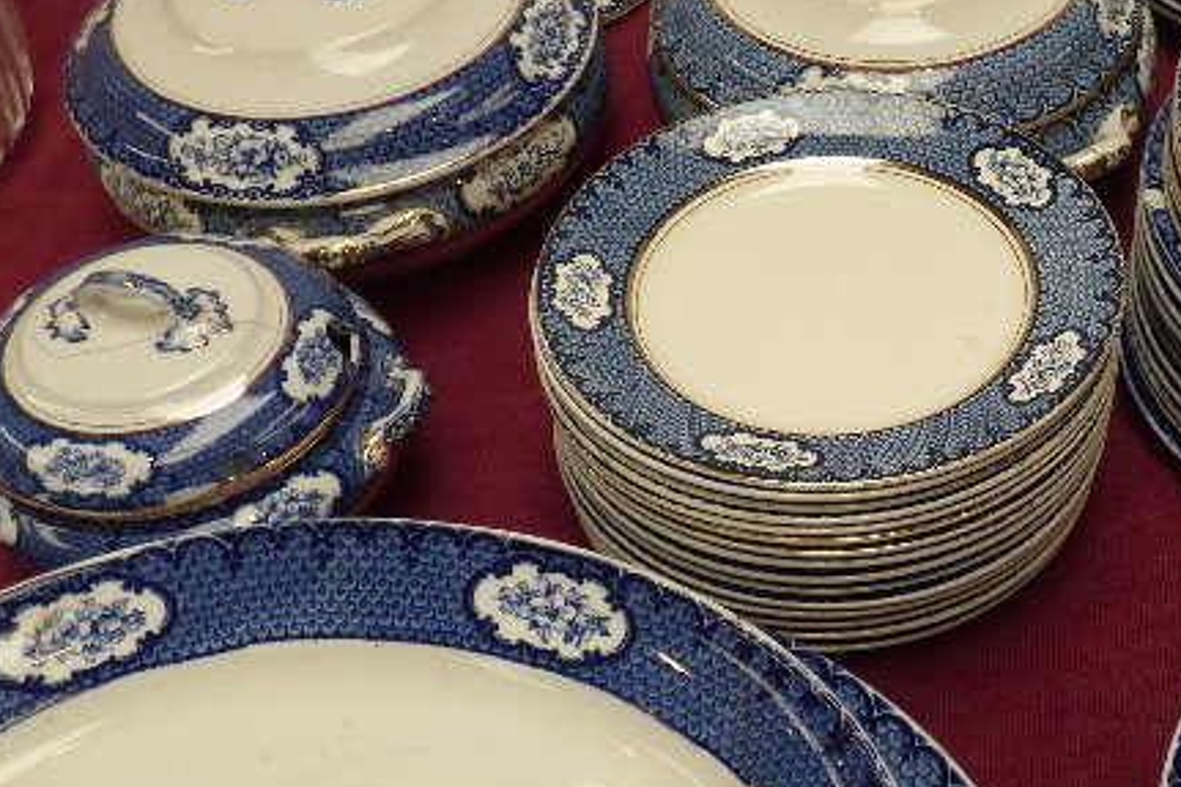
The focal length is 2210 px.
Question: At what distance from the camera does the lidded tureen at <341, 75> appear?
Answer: Roughly 783 millimetres.

